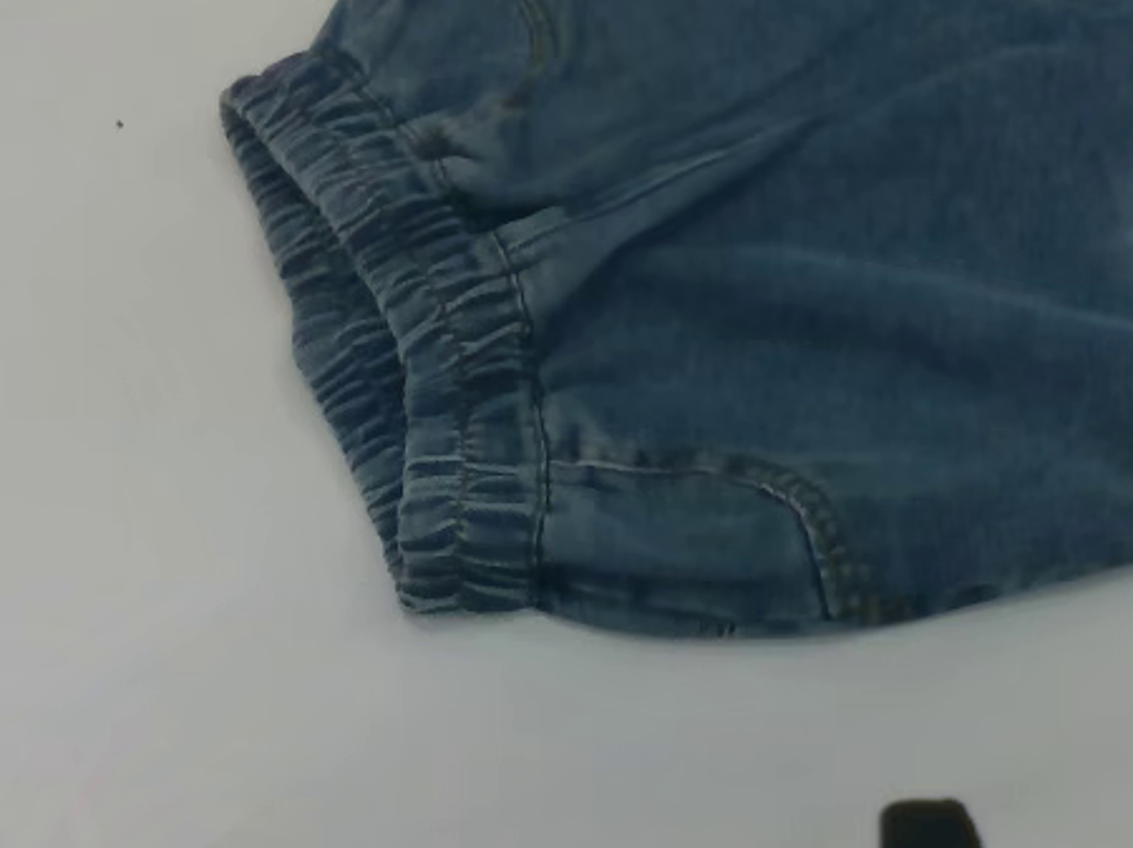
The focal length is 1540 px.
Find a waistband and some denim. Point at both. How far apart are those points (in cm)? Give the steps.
Waistband: pixel (411, 338), depth ≈ 48.7 cm
Denim: pixel (774, 283), depth ≈ 49.1 cm
Difference across the image ≈ 11.6 cm
Depth difference = 49.1 - 48.7 = 0.4 cm
Total distance = sqrt(difference across the image^2 + depth difference^2) = sqrt(11.6^2 + 0.4^2) = 11.6 cm
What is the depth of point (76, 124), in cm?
57.9
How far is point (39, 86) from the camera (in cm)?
58.7
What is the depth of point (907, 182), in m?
0.501
